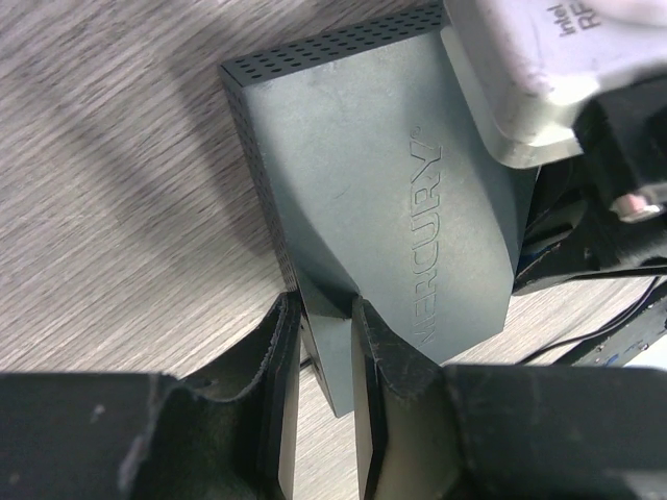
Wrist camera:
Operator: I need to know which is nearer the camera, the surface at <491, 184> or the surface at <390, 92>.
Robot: surface at <390, 92>
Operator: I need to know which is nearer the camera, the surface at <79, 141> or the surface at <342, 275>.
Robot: surface at <79, 141>
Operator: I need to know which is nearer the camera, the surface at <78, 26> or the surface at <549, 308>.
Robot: surface at <78, 26>
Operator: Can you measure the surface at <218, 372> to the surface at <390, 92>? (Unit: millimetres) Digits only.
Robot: 79
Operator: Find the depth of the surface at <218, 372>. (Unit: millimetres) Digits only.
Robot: 80
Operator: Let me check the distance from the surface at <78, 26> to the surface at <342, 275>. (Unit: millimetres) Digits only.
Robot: 95
